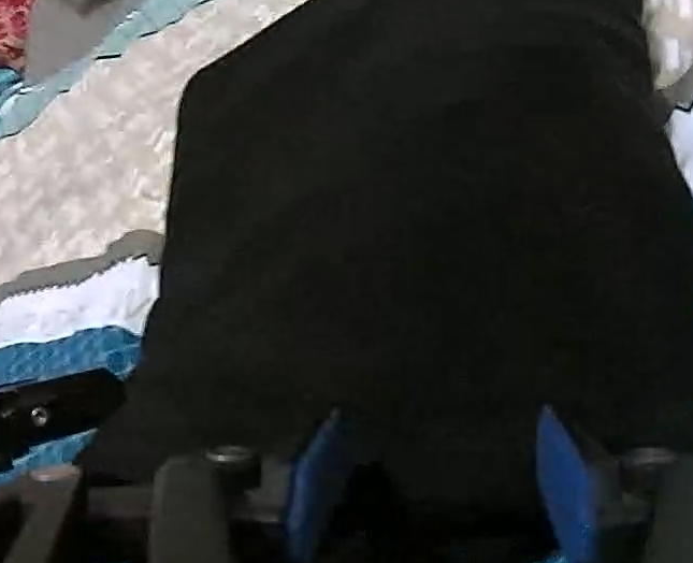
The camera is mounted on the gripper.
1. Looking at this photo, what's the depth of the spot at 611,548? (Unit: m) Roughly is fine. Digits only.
0.09
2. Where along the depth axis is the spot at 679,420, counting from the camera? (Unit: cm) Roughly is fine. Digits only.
13
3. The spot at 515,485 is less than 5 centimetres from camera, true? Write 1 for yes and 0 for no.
0
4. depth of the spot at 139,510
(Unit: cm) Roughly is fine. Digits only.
9
